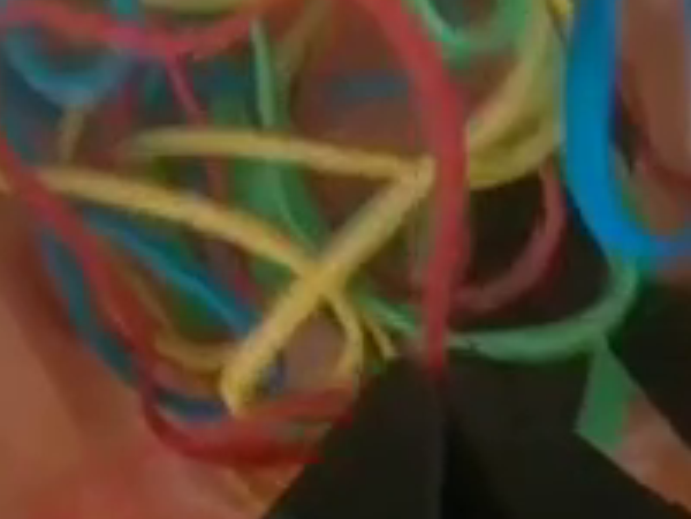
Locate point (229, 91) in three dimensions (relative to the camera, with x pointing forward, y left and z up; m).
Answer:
(0.143, 0.015, 0.021)

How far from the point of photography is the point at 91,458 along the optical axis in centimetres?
17.0

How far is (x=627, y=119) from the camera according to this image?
155 millimetres

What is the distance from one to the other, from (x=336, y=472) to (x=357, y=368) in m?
0.082

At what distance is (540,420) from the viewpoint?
0.284ft

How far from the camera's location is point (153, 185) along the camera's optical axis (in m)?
0.147

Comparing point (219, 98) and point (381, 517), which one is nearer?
point (381, 517)

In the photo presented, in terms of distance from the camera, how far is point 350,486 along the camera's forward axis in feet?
0.246

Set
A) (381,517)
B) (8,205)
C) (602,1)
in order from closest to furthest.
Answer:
1. (381,517)
2. (602,1)
3. (8,205)

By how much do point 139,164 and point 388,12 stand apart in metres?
0.039

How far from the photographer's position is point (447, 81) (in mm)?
137

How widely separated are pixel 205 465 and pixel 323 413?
0.072 feet

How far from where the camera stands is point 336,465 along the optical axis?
0.078m

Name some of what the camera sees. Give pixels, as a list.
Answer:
- red rubber band (399, 32)

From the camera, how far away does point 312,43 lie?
5.49 inches

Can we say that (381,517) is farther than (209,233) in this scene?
No

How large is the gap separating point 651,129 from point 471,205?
31 millimetres

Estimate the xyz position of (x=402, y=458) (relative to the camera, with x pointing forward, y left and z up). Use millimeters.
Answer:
(80, -4, -14)
